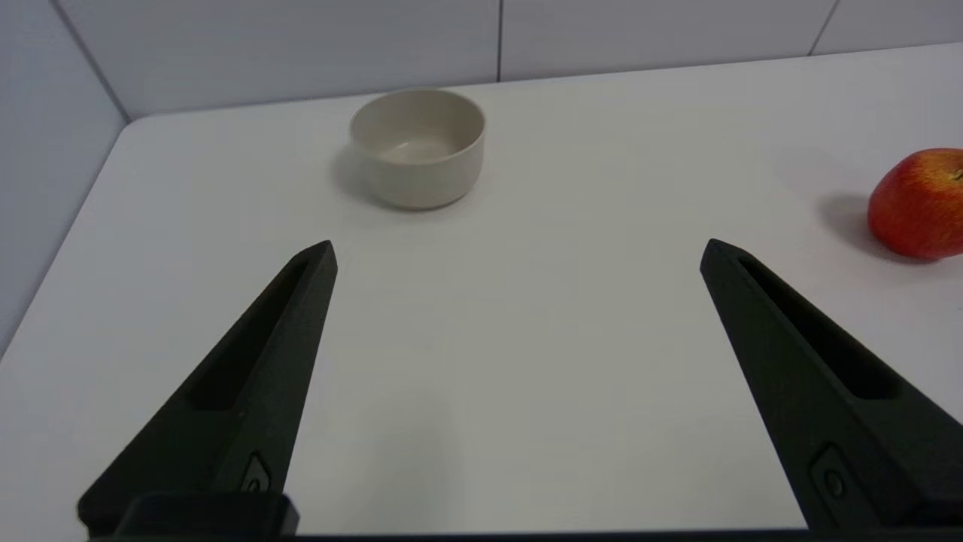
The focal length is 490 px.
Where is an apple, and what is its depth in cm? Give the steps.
Location: (919, 204)
Edge pixels: (915, 153), (915, 259)
Size in the image = 259 - 153 = 106 px
True size ≈ 8.0 cm
Depth = focal length * true size / size in the image = 490 * 8.0 / 106 = 37.0 cm
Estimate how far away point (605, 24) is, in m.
0.537
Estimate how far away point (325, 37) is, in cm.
49.1
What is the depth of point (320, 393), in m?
0.300
